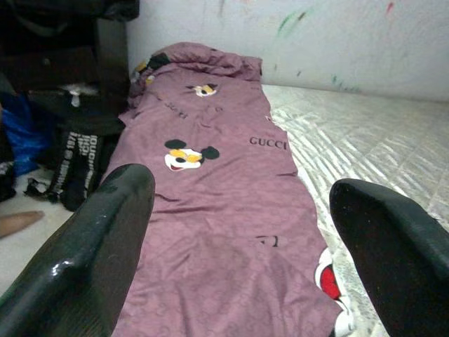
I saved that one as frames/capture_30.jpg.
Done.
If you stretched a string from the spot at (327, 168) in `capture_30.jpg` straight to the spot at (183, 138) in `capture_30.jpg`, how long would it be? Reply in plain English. I'd say 38.0 cm.
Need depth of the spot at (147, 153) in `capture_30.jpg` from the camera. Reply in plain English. Close to 67.2 cm.
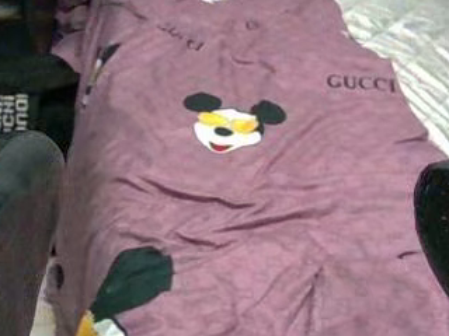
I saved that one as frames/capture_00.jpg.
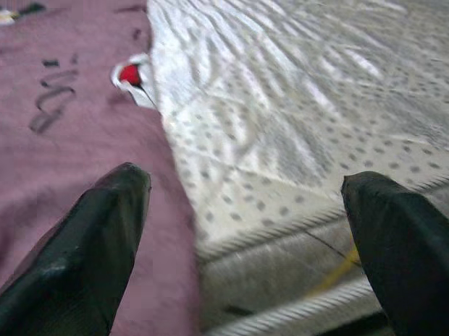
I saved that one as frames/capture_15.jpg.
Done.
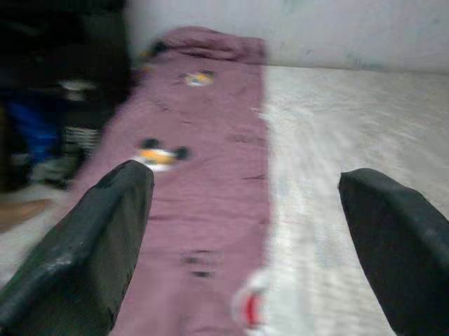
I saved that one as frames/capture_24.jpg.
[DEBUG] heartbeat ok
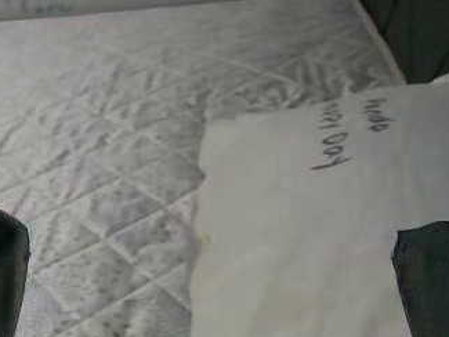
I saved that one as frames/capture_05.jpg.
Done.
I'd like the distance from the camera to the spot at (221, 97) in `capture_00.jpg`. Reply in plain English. The camera is 80.6 cm from the spot at (221, 97) in `capture_00.jpg`.
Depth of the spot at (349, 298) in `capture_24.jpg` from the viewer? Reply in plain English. That's 42.9 cm.
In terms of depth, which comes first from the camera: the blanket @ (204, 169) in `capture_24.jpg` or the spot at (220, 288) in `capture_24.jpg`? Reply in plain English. That would be the spot at (220, 288) in `capture_24.jpg`.
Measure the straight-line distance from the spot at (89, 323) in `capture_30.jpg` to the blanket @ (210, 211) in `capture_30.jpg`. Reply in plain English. Straight line: 46.2 cm.
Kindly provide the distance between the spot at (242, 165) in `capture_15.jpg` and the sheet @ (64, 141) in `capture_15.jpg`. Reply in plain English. That's roughly 14.7 cm.
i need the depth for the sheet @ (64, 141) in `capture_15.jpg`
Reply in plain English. I'd estimate 22.7 cm.
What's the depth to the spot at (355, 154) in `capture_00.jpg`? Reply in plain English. 71.6 cm.
